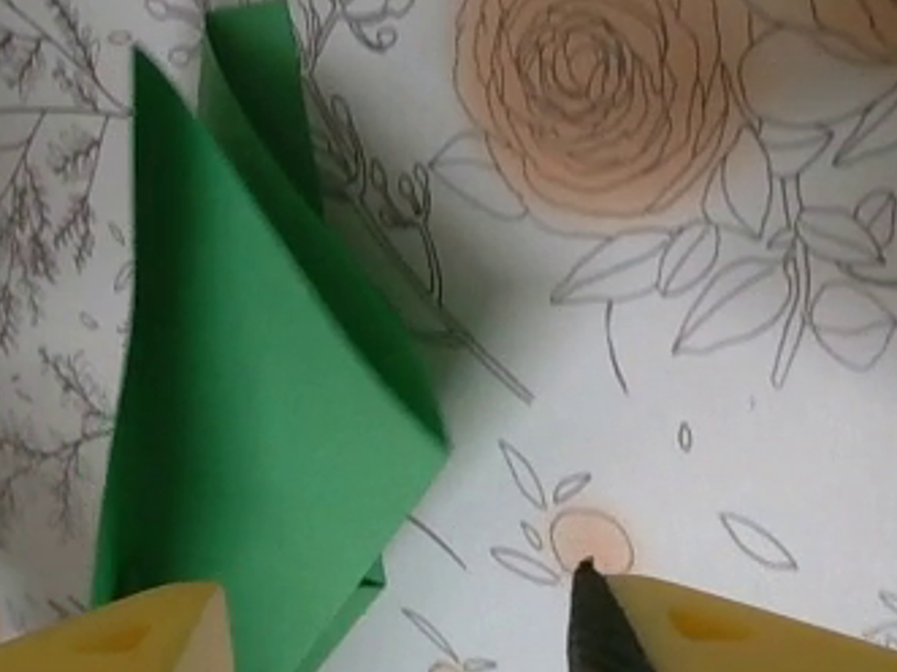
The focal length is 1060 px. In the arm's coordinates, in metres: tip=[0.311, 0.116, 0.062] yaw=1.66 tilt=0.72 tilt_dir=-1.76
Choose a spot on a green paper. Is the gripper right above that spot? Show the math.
Green paper: at (275, 448)
Spot straight below the gripper: (671, 425)
Gap right in the picture: about -0.050 m
Gap up in the picture: about -0.012 m
Picture right, in the arm's axes = (cos(yaw), sin(yaw)) = (cos(1.66), sin(1.66)) = (-0.089, 0.996)
Picture up, in the arm's axes = (-sin(yaw), cos(yaw)) = (-0.996, -0.089)
Move = gap right * picture right + gap up * picture up = -0.050 * (-0.089, 0.996) + (-0.012) * (-0.996, -0.089) = (0.016, -0.049) m
New position = tip + move = (0.311, 0.116) + (0.016, -0.049) = (0.327, 0.067) m
Length of the move = sqrt(0.016^2 + (-0.049)^2) = 0.052 m
Lined up (within 0.02 m)? 0.052 >= 0.02, so no
